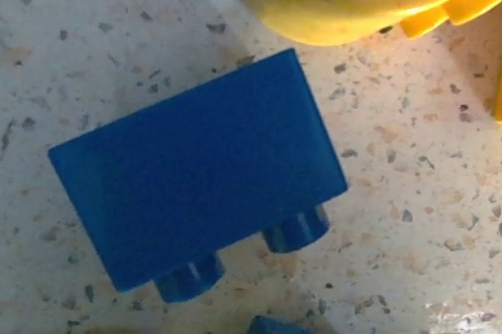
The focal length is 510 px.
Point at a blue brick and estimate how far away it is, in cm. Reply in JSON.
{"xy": [230, 161], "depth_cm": 6.0}
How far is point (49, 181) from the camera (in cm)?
8.7
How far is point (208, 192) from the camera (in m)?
0.060
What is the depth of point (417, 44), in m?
0.094
